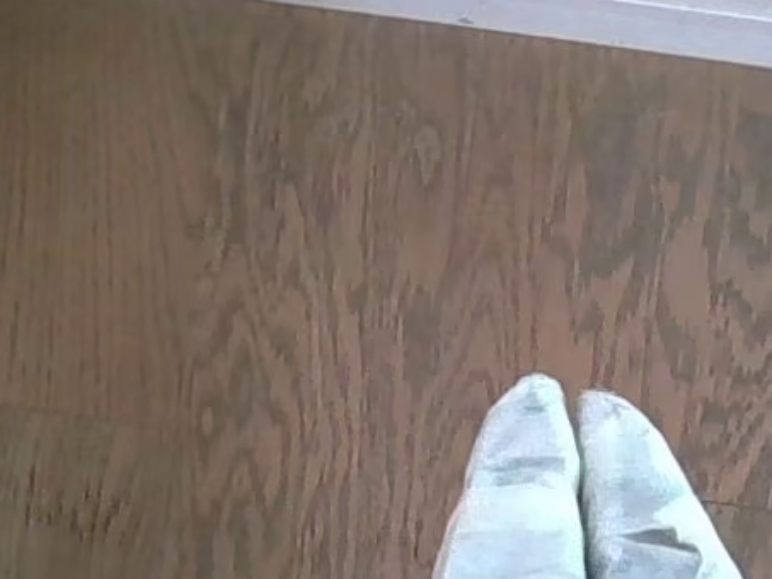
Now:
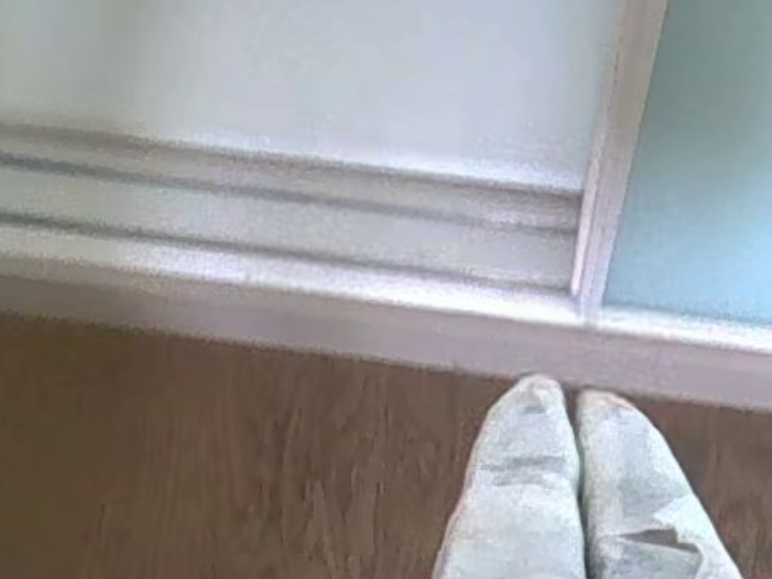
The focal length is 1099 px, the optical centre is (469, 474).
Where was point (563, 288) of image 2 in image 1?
out of view
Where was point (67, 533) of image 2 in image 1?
out of view
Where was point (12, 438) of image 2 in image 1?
out of view
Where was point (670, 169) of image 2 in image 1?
out of view
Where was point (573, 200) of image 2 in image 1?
out of view
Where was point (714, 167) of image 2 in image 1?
out of view
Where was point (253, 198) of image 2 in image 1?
out of view
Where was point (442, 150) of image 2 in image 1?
out of view
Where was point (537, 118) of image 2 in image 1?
out of view
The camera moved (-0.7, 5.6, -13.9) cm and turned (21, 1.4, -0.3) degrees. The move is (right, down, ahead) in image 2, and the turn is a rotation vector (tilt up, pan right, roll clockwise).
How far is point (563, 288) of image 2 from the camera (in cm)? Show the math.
Same point in image 1: out of view, so can't triangulate
Depth by eye: about 67.3 cm
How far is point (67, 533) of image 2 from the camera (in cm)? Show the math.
Same point in image 1: out of view, so can't triangulate
Depth by eye: about 69.5 cm
